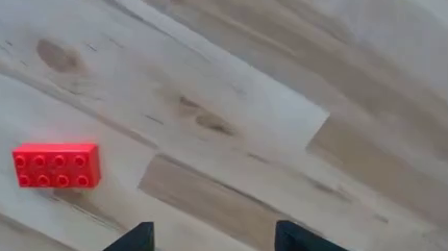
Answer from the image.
[request] Along its longest axis, how long is the red studded block at pixel <53, 165> (mm)? Answer in a sentence.
[reply] The span of the red studded block at pixel <53, 165> along its longest direction is 66 millimeters.
[request] Any idea how wide the red studded block at pixel <53, 165> is (mm)? Answer in a sentence.
[reply] The real width of the red studded block at pixel <53, 165> is roughly 36 millimeters.
